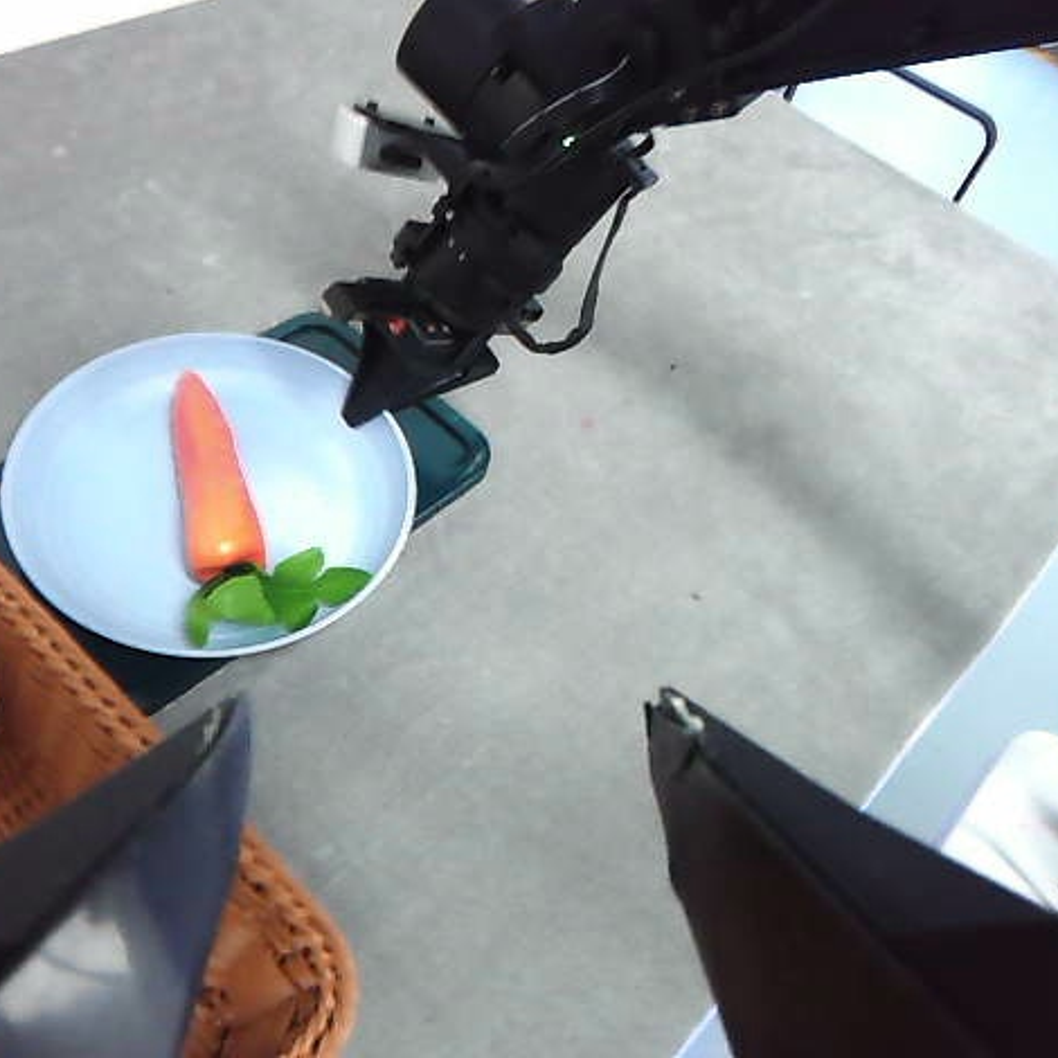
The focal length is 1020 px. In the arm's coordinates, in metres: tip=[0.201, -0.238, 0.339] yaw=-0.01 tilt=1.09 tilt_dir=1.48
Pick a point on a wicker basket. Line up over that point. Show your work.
Wicker basket: pixel (280, 996)
Where the gripper would land: below the image
Gap right in the image ≈ -0.022 m
Gap up in the image ≈ 0.060 m
Image right, in the arm's axes = (cos(yaw), sin(yaw)) = (cos(-0.01), sin(-0.01)) = (1.000, -0.010)
Image up, in the arm's axes = (-sin(yaw), cos(yaw)) = (0.010, 1.000)
Move = gap right · image right + gap up · image up = -0.022 · (1.000, -0.010) + 0.060 · (0.010, 1.000) = (-0.021, 0.060) m
Goal = tip + move = (0.201, -0.238) + (-0.021, 0.060) = (0.180, -0.178) m
Length of the move = √((-0.021)² + 0.060²) = 0.064 m
Lined up before moving (within 0.02 m)? 0.064 ≥ 0.02, so no
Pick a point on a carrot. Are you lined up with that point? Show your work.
Carrot: pixel (219, 516)
Where the gripper would land: below the image
Gap right in the image ≈ -0.076 m
Gap up in the image ≈ 0.276 m
Image right, in the arm's axes = (cos(yaw), sin(yaw)) = (cos(-0.01), sin(-0.01)) = (1.000, -0.010)
Image up, in the arm's axes = (-sin(yaw), cos(yaw)) = (0.010, 1.000)
Move = gap right · image right + gap up · image up = -0.076 · (1.000, -0.010) + 0.276 · (0.010, 1.000) = (-0.073, 0.277) m
Goal = tip + move = (0.201, -0.238) + (-0.073, 0.277) = (0.128, 0.039) m
Length of the move = √((-0.073)² + 0.277²) = 0.286 m
Lined up (within 0.02 m)? 0.286 ≥ 0.02, so no
